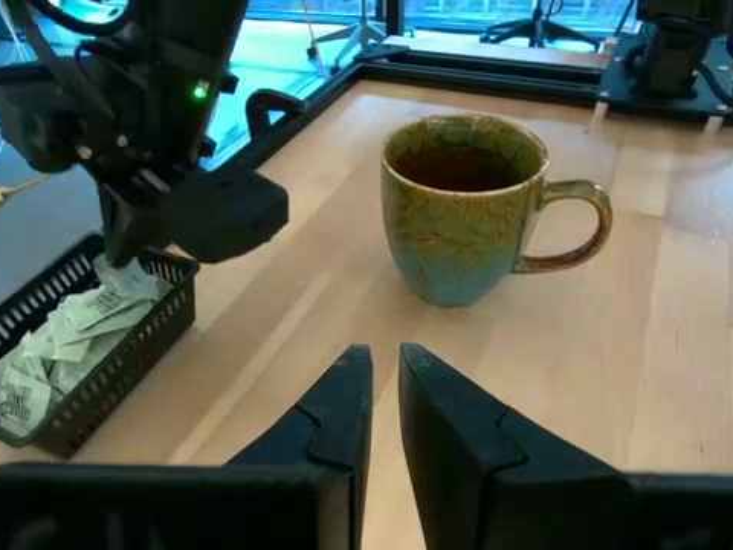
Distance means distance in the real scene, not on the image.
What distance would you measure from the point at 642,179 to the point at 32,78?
19.33 inches

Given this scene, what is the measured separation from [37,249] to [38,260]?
3.04 inches

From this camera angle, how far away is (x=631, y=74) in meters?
0.596

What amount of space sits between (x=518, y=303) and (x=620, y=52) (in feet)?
1.465

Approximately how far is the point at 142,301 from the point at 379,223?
0.715 ft

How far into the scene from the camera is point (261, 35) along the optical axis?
11.385ft

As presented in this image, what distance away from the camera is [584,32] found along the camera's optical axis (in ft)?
9.187

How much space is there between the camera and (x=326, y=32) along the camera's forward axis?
3.204m

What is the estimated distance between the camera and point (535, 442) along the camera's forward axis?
0.065 meters

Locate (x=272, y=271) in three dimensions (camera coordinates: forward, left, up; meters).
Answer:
(0.408, 0.079, 0.003)

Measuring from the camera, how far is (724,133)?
0.538 m

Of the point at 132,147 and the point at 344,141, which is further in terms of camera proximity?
the point at 344,141

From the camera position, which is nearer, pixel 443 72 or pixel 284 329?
pixel 284 329

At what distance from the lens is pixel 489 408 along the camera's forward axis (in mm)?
75

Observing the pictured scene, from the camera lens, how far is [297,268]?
1.343 feet

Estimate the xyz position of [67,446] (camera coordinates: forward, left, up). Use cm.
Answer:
(27.7, 17.8, -10.2)

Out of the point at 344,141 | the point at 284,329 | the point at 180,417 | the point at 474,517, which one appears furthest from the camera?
the point at 344,141

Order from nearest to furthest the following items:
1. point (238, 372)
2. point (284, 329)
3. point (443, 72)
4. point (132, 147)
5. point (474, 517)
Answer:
point (474, 517)
point (132, 147)
point (238, 372)
point (284, 329)
point (443, 72)

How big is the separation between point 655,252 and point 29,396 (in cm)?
45.7

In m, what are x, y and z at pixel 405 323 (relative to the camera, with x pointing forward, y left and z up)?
(0.361, -0.027, -0.035)

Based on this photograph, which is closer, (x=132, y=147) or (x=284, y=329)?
(x=132, y=147)

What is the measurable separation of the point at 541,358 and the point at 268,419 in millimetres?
183

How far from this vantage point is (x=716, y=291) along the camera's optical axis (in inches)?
14.77
